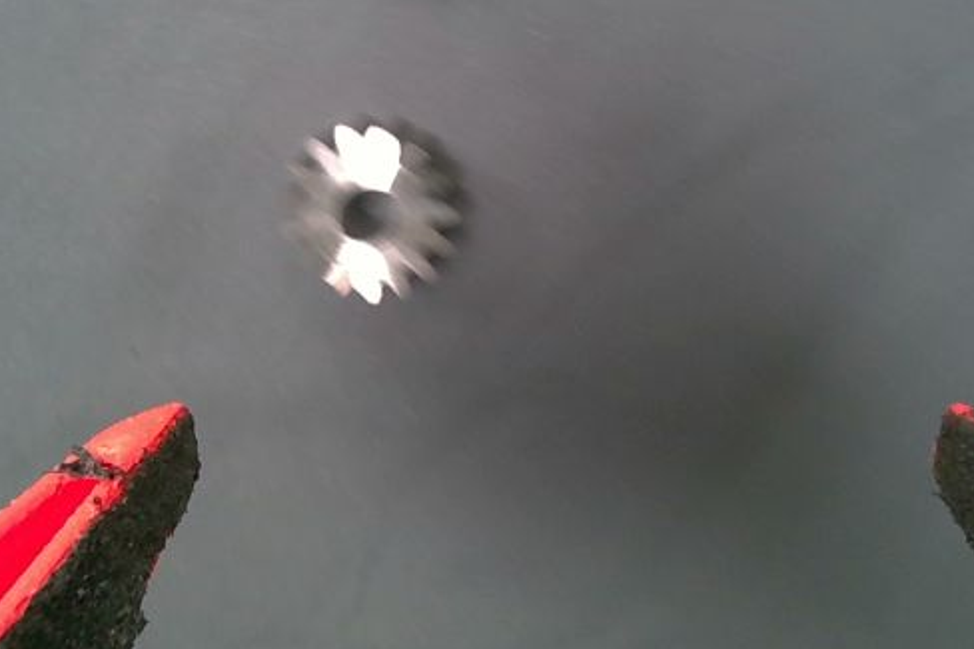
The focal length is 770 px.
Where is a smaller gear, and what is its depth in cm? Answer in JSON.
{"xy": [378, 214], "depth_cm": 18.9}
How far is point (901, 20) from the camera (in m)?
0.185
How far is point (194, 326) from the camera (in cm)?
21.1
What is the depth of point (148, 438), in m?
0.086
